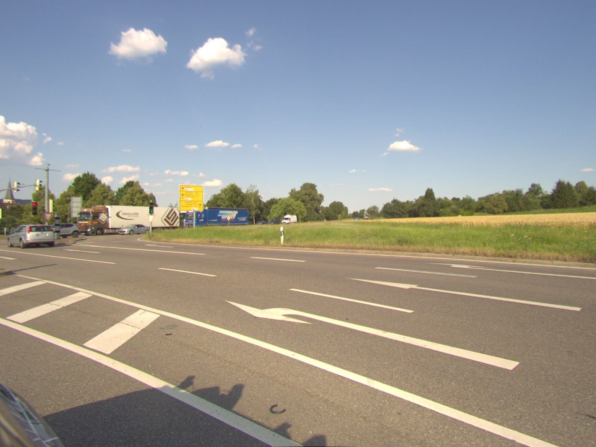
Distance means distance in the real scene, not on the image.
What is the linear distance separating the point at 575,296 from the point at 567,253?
5.08 m

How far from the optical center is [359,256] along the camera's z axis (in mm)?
15026

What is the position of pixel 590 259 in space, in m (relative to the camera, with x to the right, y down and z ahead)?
(8.04, 0.94, 9.83)

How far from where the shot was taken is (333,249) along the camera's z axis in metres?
16.7

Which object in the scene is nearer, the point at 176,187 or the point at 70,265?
the point at 70,265

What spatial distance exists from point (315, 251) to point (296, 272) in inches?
274

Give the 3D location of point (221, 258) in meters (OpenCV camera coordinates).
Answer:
(-3.17, 1.41, 15.68)

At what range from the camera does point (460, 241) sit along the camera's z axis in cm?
1521

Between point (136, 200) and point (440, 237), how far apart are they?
65.4m

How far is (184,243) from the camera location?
26.2m

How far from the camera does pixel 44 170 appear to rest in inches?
1330

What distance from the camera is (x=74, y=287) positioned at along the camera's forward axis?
8927 millimetres

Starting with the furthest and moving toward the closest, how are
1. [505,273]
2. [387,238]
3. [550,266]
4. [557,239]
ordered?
[387,238]
[557,239]
[550,266]
[505,273]

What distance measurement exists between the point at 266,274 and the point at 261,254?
6.72 m

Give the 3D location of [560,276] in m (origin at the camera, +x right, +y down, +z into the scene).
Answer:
(6.05, 1.18, 8.30)

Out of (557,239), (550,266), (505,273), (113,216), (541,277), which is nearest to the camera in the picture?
(541,277)

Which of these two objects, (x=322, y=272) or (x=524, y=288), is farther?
(x=322, y=272)

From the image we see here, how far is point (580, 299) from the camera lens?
6134mm

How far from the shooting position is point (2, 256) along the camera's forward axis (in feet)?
64.1

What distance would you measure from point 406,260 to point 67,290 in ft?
32.1

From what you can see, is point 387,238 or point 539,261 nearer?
point 539,261

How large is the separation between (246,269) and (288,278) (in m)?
2.56

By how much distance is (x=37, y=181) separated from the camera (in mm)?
41349
